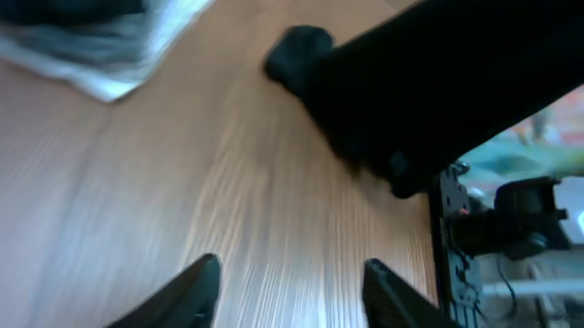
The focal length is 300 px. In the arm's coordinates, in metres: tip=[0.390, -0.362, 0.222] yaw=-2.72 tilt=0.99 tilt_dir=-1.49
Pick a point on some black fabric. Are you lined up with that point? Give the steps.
Black fabric: pixel (459, 67)
Where the gripper would land, going straight down: (180, 294)
Offset right in the picture ≈ 0.219 m
Offset up in the picture ≈ 0.221 m
Picture right, in the arm's axes = (cos(yaw), sin(yaw)) = (cos(-2.72), sin(-2.72)) = (-0.912, -0.409)
Picture up, in the arm's axes = (-sin(yaw), cos(yaw)) = (0.409, -0.912)
Move = offset right * picture right + offset up * picture up = 0.219 * (-0.912, -0.409) + 0.221 * (0.409, -0.912) = (-0.109, -0.291) m
New position = tip + move = (0.390, -0.362) + (-0.109, -0.291) = (0.281, -0.653) m
Distance to move = sqrt((-0.109)^2 + (-0.291)^2) = 0.311 m
Lined up (within 0.02 m)? 0.311 >= 0.02, so no
